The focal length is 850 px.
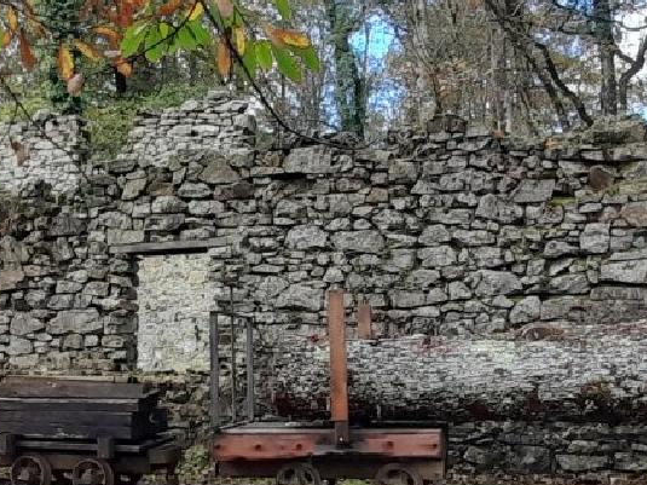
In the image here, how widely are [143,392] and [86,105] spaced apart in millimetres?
11161

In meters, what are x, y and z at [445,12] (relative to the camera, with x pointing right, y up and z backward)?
(2.61, 4.98, -19.43)

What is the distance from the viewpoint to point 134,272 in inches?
407

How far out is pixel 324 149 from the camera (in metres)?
9.83

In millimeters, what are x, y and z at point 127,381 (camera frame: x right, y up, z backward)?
(-1868, -1323, -7875)

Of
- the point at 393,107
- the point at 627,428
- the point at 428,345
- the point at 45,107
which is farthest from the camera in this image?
the point at 393,107

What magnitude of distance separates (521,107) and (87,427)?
1497cm

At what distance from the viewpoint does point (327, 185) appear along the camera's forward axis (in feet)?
32.1

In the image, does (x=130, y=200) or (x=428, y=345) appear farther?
(x=130, y=200)

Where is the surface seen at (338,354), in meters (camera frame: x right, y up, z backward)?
(0.11, -0.93, -6.96)

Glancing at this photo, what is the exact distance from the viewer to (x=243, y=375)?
9.63 m

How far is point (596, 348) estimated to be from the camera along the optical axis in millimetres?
7108

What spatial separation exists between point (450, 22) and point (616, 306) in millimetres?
11344

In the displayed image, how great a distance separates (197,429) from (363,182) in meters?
3.36

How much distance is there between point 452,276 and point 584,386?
107 inches

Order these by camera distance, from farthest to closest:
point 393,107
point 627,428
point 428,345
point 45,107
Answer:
point 393,107, point 45,107, point 627,428, point 428,345

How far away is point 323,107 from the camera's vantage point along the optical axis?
25.7m

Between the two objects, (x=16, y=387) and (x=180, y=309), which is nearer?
(x=16, y=387)

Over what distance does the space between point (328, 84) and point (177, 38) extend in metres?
22.5

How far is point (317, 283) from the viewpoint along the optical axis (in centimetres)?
969

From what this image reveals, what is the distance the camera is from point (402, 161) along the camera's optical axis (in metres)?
9.67

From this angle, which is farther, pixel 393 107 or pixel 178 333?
pixel 393 107

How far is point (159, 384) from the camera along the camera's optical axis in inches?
367
